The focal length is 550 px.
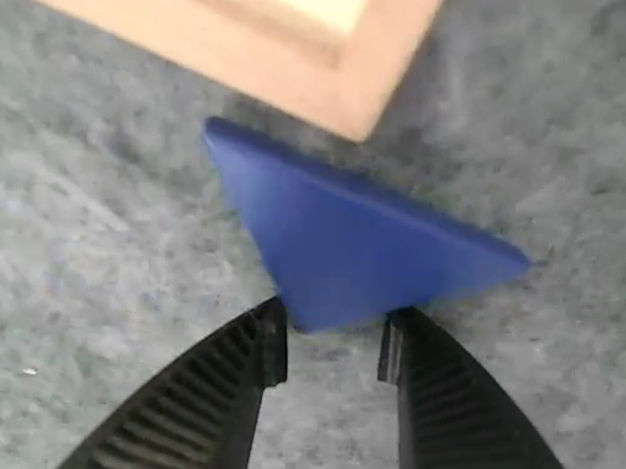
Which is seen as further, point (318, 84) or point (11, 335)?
point (11, 335)

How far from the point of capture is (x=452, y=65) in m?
0.092

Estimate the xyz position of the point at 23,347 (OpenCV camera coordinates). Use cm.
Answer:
(-7.0, 2.7, 13.5)

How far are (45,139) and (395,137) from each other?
2.57 inches

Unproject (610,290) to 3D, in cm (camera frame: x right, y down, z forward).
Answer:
(6.2, 1.2, 11.5)

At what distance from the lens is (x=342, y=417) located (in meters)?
0.142

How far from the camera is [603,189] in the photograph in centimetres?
10.3

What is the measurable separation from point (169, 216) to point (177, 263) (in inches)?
0.46

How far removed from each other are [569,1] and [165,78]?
0.067m

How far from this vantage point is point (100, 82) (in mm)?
98

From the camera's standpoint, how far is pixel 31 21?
0.093 metres

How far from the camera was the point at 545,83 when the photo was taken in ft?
0.305

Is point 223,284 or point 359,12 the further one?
point 223,284

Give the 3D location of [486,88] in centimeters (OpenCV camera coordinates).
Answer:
(3.0, -2.5, 9.4)

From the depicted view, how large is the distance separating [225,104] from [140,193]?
0.086 ft

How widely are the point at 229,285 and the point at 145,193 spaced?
2.7cm

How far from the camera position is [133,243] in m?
0.116

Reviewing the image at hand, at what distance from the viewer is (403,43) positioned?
0.285 feet

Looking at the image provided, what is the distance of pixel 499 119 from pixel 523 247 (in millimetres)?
29

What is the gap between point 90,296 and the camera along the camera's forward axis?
0.409 feet

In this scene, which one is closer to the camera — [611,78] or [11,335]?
[611,78]
